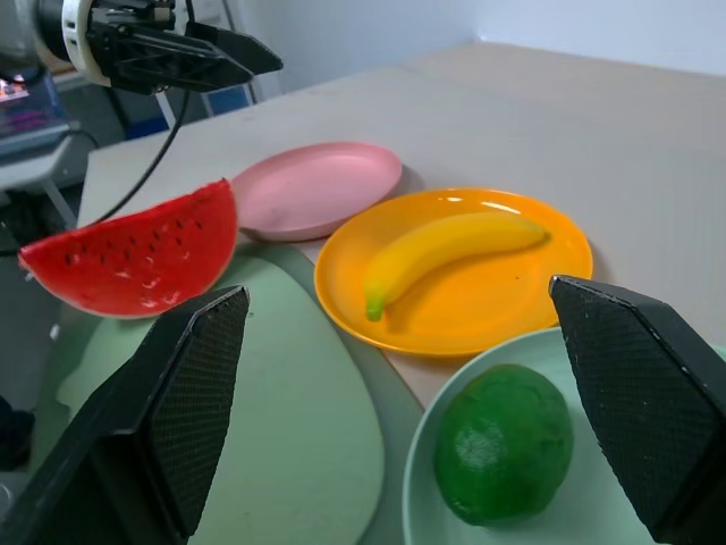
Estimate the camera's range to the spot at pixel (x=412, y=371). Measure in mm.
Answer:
around 269 mm
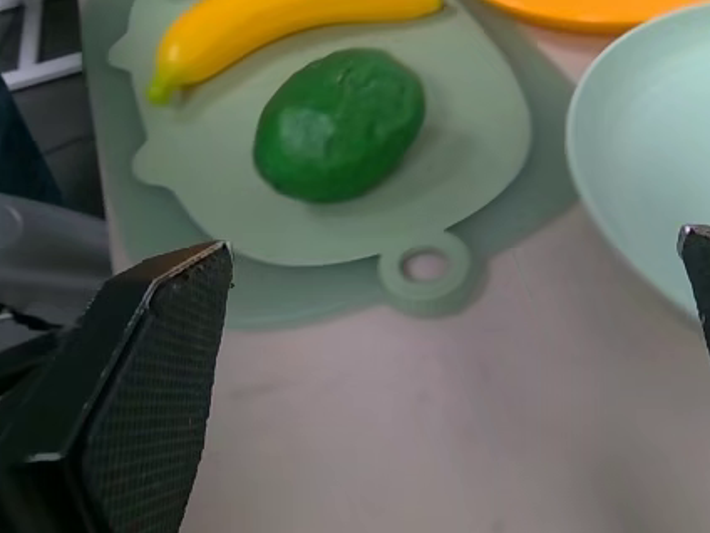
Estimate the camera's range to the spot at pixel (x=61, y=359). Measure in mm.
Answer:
around 68 mm
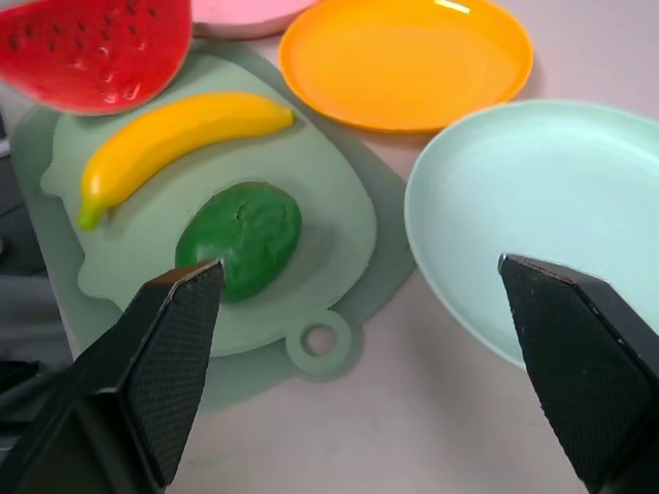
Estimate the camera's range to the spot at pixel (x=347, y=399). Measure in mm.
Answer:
around 198 mm
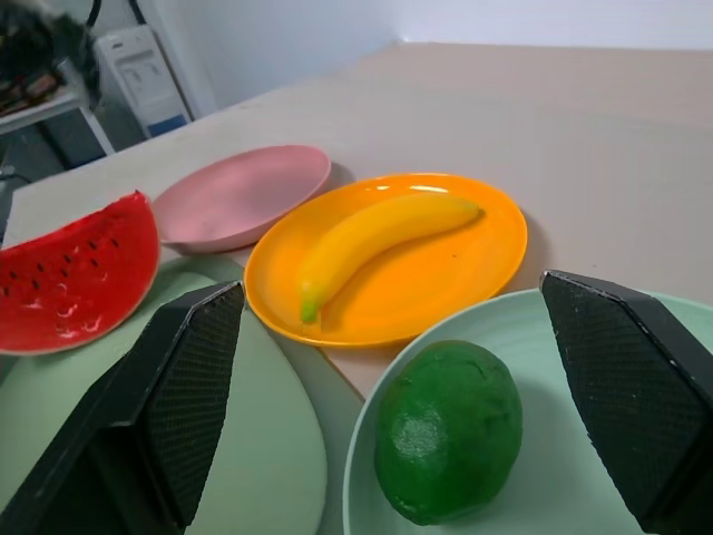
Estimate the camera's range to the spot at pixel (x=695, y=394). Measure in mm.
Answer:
around 59 mm
